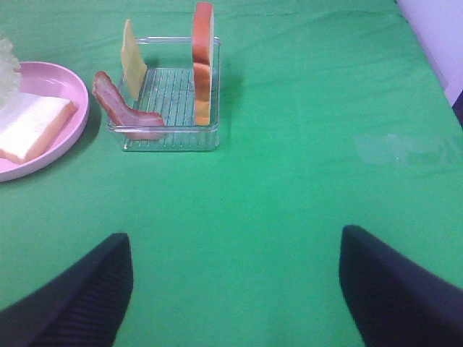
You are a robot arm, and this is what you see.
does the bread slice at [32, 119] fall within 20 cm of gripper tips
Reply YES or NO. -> NO.
